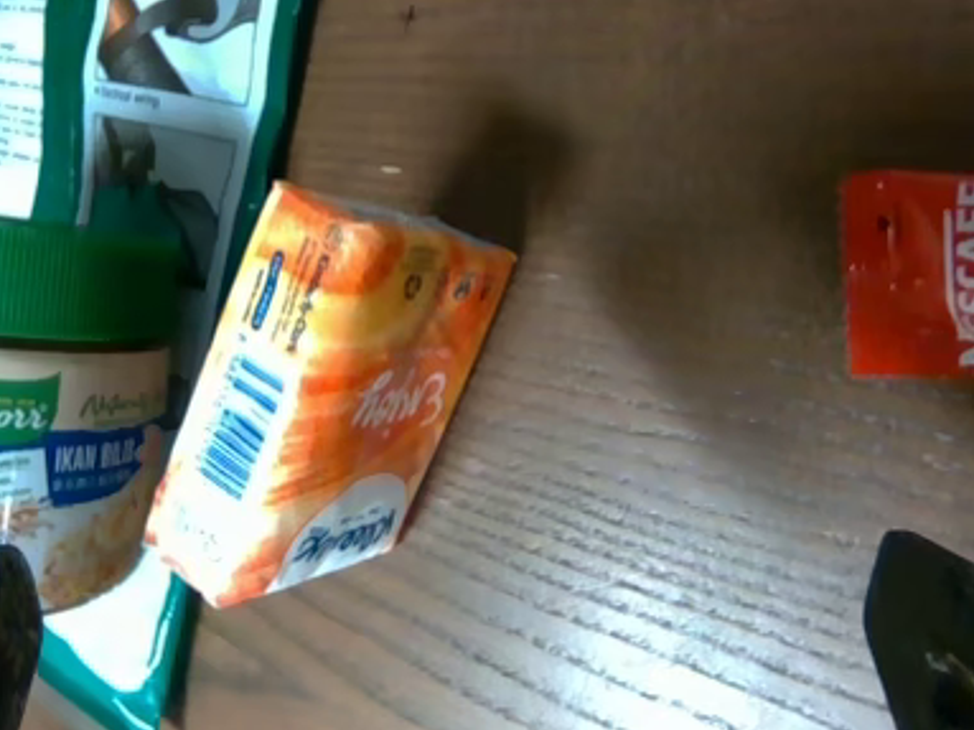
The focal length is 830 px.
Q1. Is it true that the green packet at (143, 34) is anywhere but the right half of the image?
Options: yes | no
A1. yes

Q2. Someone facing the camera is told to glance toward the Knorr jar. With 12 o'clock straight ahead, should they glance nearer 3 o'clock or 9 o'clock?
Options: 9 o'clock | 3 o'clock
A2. 3 o'clock

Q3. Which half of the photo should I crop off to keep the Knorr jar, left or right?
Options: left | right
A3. right

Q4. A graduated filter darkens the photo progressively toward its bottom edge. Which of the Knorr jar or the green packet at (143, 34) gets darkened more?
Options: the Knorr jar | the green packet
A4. the Knorr jar

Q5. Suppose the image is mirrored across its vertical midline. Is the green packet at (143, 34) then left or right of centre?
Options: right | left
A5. right

